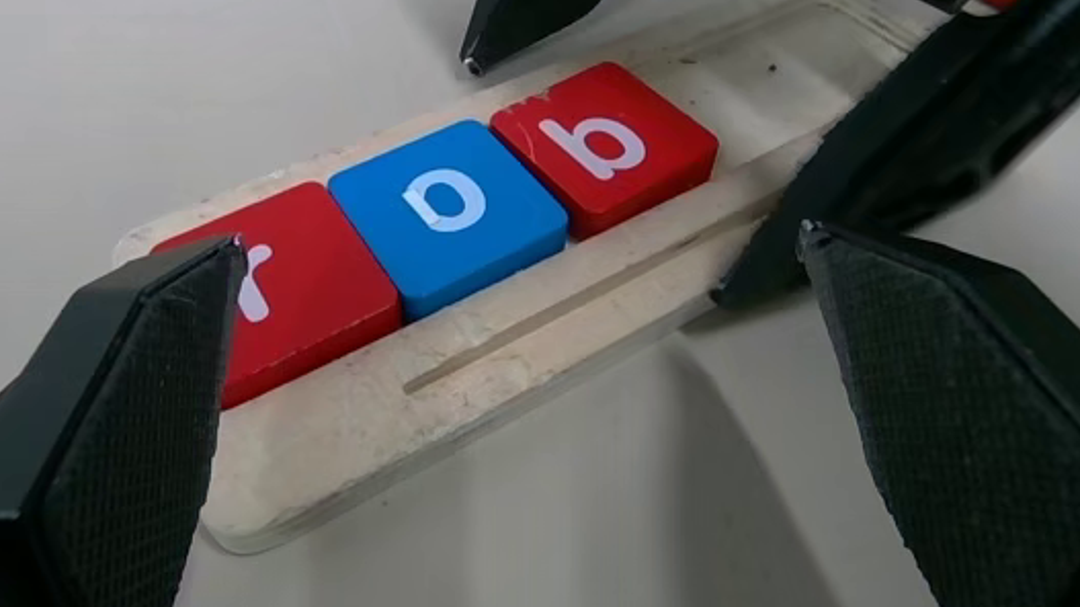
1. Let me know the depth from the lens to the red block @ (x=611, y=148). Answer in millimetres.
150 millimetres
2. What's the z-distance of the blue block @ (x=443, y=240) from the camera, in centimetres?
13.6 centimetres
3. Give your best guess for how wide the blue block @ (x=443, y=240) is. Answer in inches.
1.2 inches
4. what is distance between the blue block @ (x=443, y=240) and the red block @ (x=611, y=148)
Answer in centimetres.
3.8 centimetres
